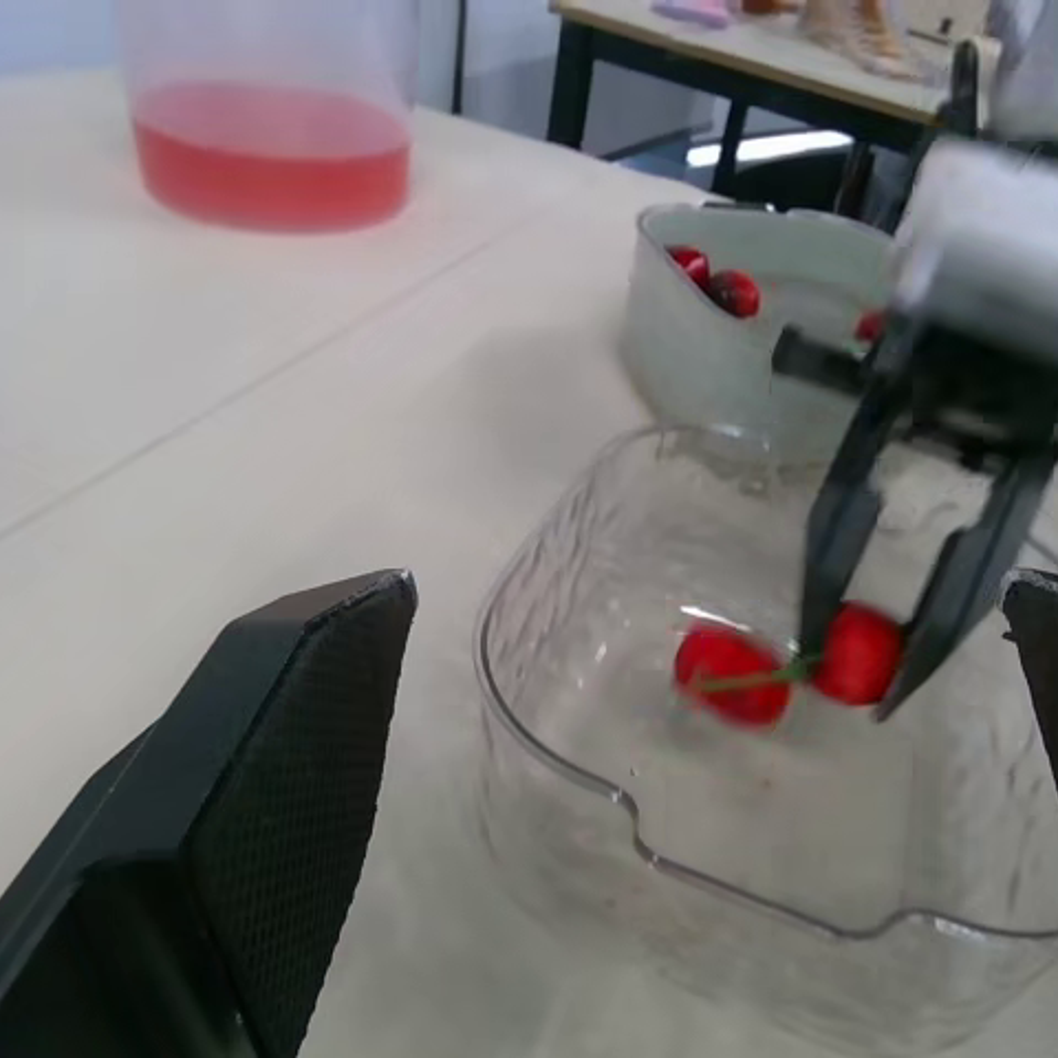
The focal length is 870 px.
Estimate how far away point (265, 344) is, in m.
0.416
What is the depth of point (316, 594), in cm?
8.5
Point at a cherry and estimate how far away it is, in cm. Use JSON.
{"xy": [858, 666], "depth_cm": 22.3}
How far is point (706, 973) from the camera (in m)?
0.221
